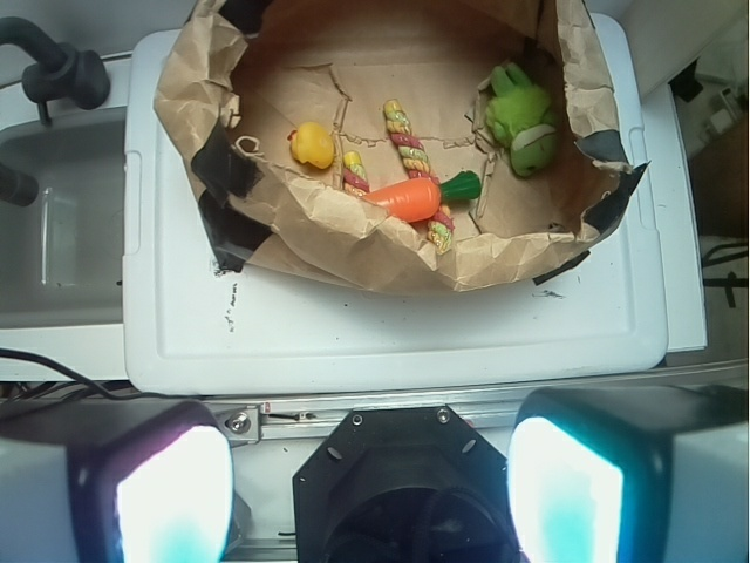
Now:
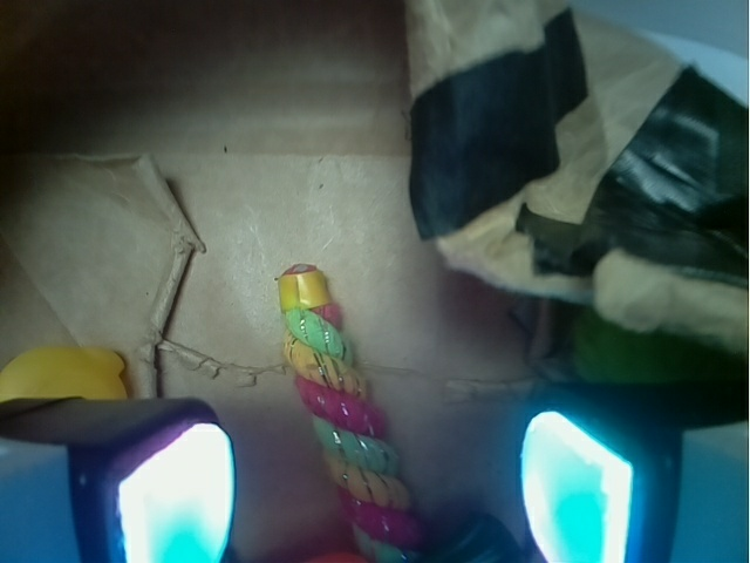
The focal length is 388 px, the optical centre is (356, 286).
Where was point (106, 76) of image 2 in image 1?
[309, 36]
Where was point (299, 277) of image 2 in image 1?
[392, 101]
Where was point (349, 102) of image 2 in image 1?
[402, 44]
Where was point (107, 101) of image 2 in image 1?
[307, 46]
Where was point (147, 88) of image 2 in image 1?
[325, 41]
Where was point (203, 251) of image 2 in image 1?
[352, 99]
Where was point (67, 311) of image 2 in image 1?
[298, 124]
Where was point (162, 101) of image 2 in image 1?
[330, 46]
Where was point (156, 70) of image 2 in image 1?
[330, 34]
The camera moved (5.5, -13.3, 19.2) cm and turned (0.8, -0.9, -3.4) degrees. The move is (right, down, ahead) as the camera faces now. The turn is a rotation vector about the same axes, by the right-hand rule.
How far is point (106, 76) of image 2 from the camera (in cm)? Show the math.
Same point in image 1: (309, 36)
Lens distortion: too large to triangulate
Depth by eye ≈ 11.1 cm
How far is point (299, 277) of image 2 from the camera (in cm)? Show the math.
Same point in image 1: (392, 101)
Lens distortion: small
With the camera's turn undone = (392, 101) rotated by (-0.8, 0.9, 3.4) degrees = (409, 110)
Shift in y = 110 - 277 = -167 px
Pixels from centre = 110 - 286 = -176 px
Depth = (focal length × move down - pixels from centre × move ahead) / shift = (388 × (-13.3) - (-176) × 19.2) / (-167) = (-5160.4 - (-3379.2)) / (-167) = -1781.2 / (-167) = 10.7 cm
